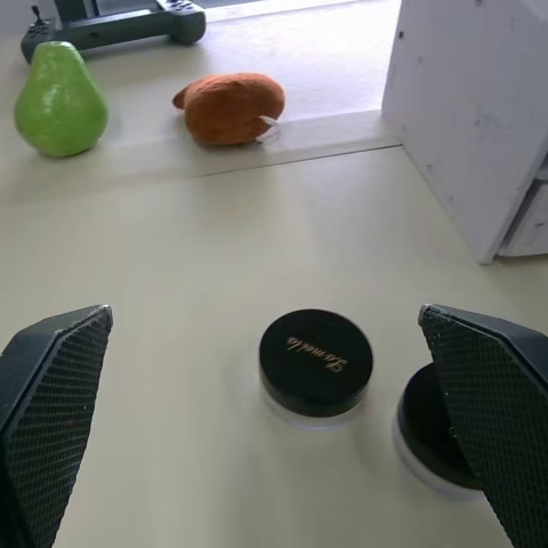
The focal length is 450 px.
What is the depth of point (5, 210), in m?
0.347
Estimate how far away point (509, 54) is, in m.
0.226
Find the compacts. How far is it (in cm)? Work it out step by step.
Position in the image: (314, 360)
Endpoints: (259, 363), (372, 363)
Apparent span = 372 − 259 = 113 px
True span ≈ 5.0 cm
Depth = focal length × true span / apparent span = 450 × 5.0 / 113 = 19.9 cm
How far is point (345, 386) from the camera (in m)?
0.194
